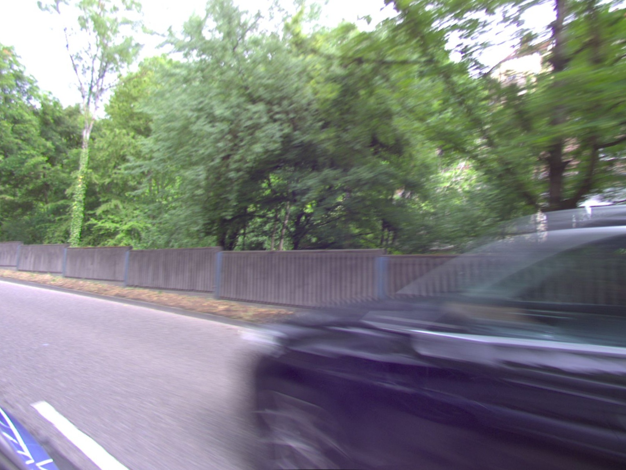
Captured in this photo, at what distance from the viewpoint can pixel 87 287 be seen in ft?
38.2

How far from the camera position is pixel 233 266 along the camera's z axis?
8.02 metres

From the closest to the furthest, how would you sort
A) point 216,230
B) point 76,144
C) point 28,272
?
1. point 216,230
2. point 28,272
3. point 76,144

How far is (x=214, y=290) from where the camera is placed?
8260 mm

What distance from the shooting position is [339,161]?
1032 centimetres

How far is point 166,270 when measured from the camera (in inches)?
380

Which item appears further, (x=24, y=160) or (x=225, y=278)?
(x=24, y=160)

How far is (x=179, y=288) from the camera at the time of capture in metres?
9.12

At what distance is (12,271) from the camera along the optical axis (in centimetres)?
1570

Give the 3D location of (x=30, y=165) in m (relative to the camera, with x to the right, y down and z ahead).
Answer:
(-17.68, -4.23, 24.93)

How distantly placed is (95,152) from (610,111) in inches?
1130

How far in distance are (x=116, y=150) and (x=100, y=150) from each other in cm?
269

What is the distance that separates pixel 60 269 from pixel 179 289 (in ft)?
22.1

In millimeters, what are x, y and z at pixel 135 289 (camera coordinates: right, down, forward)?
(-4698, 1402, 10463)

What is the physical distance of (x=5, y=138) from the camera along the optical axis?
24.3 meters

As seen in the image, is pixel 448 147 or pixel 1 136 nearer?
pixel 448 147

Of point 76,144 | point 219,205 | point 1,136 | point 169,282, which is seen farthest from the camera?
point 76,144

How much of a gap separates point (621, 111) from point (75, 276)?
554 inches

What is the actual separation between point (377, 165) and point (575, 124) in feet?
14.7

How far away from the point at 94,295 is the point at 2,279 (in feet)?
23.1

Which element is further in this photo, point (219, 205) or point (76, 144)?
point (76, 144)

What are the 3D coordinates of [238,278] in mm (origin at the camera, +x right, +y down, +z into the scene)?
(-1483, 843, 7854)

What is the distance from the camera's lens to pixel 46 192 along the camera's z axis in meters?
31.4
